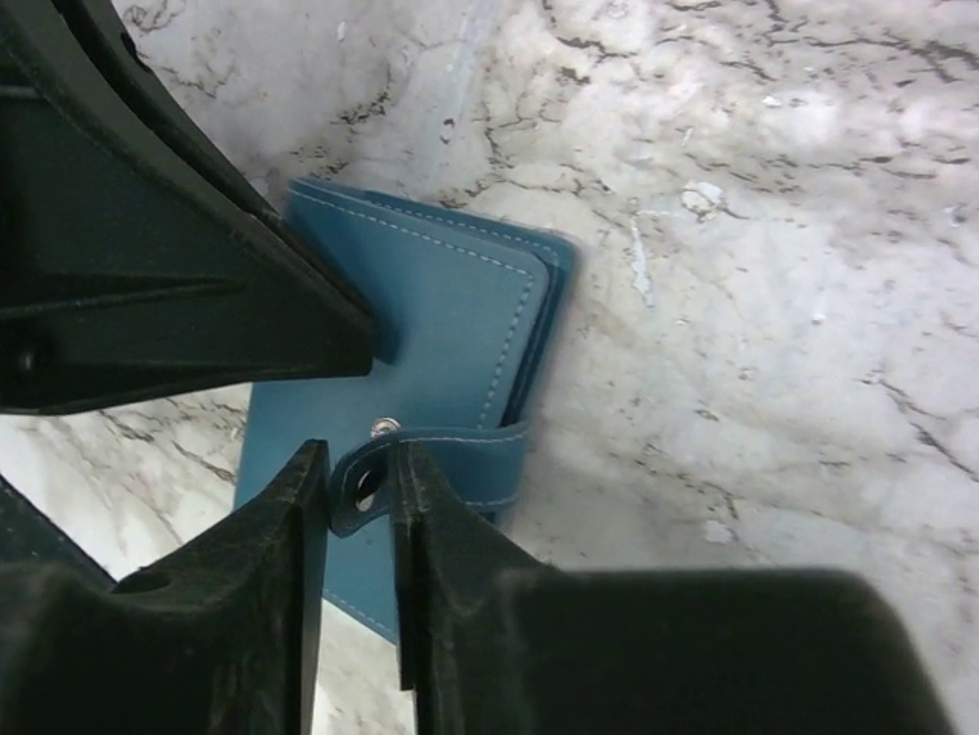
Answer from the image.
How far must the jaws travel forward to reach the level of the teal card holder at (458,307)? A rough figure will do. approx. 1 in
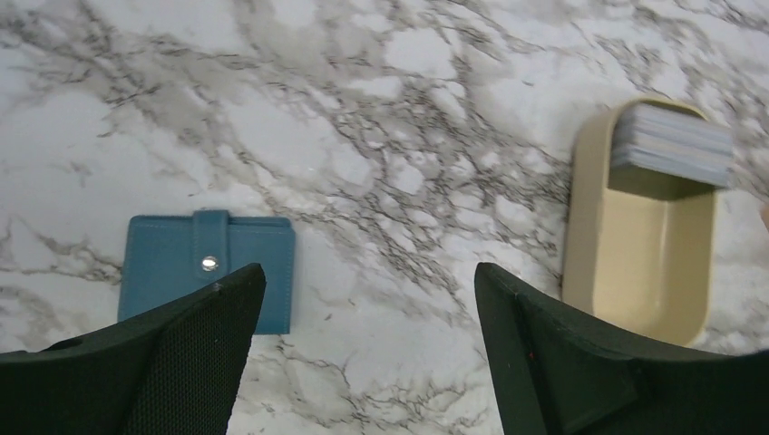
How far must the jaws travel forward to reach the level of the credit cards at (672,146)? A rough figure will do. approx. 5 in
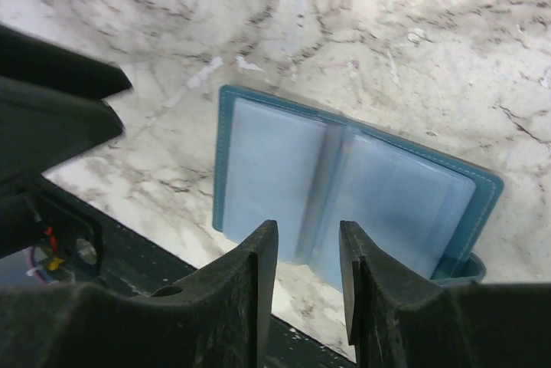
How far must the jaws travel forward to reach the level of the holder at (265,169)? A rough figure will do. approx. 2 in
